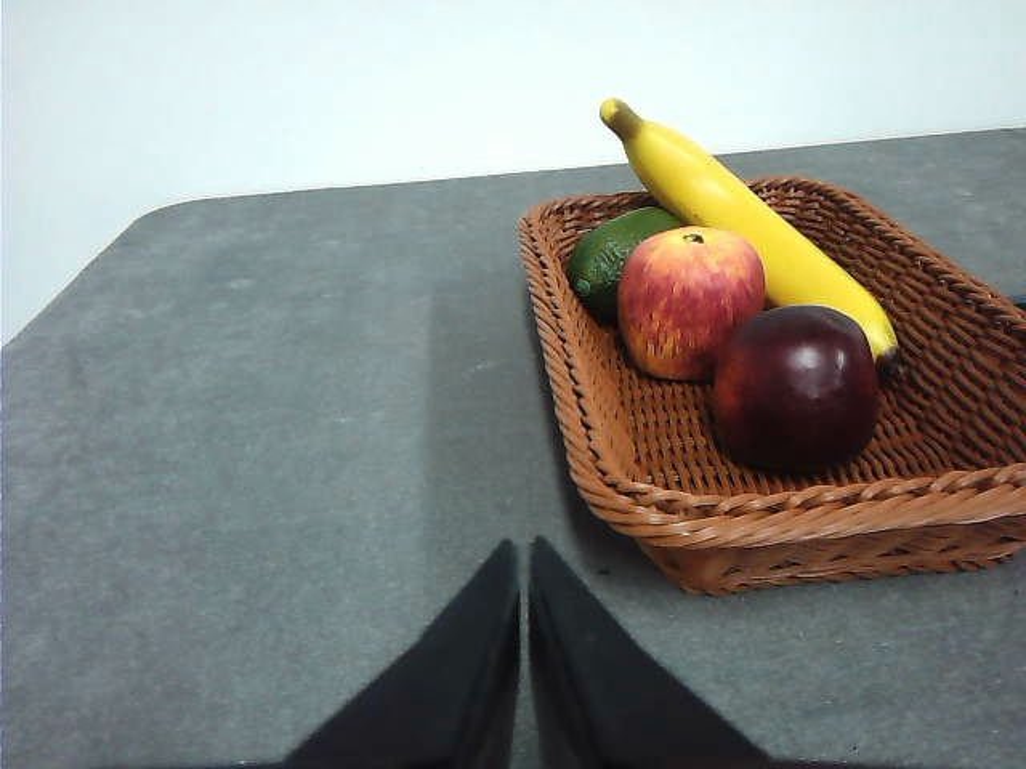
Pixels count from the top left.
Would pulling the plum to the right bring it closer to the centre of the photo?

no

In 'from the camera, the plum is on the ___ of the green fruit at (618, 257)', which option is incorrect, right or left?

left

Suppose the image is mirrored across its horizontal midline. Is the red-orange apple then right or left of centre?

right

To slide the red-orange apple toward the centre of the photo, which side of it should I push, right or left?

right

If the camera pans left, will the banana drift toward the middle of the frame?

no

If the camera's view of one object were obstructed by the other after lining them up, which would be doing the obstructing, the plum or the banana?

the plum

